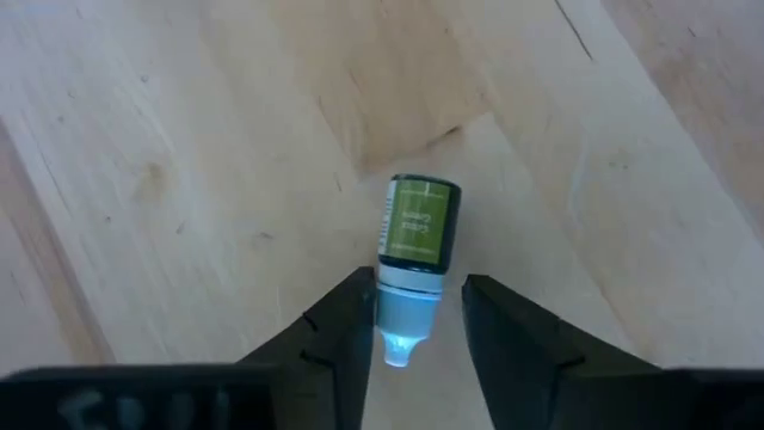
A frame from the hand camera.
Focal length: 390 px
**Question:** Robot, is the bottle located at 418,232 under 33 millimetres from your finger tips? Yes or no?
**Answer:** Yes.

